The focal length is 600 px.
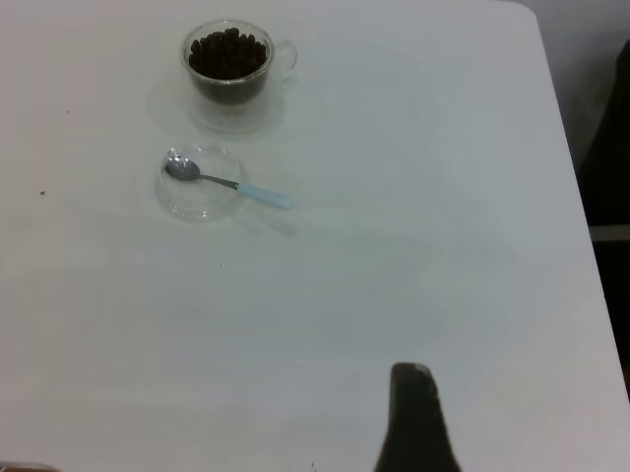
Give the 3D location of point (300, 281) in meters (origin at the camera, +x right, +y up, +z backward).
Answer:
(-0.008, -0.035, -0.519)

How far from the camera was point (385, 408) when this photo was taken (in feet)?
1.519

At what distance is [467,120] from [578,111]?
1.500 feet

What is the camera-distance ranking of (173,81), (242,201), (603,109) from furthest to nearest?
(603,109) > (173,81) > (242,201)

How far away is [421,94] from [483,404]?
334mm

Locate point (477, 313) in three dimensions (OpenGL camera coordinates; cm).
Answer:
(14.2, -6.1, -50.9)

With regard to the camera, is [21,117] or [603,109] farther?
[603,109]

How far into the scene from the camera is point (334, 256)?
20.99 inches

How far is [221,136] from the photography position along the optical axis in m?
0.603

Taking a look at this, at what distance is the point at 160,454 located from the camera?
44.0 centimetres

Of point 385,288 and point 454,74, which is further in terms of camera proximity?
point 454,74

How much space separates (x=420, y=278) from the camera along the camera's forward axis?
0.524m

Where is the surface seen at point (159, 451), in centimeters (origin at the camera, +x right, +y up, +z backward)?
(-10.9, -15.4, -44.1)

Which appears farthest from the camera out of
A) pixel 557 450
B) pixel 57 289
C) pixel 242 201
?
pixel 242 201

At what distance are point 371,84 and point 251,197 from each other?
196 mm

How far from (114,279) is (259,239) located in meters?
0.129

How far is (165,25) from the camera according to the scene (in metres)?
0.687

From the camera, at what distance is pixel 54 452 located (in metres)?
0.438

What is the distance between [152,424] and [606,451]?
34.1 centimetres

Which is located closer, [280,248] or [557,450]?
[557,450]

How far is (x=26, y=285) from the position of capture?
50.8cm

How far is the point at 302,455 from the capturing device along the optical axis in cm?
44.3

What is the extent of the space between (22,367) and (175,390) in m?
0.122
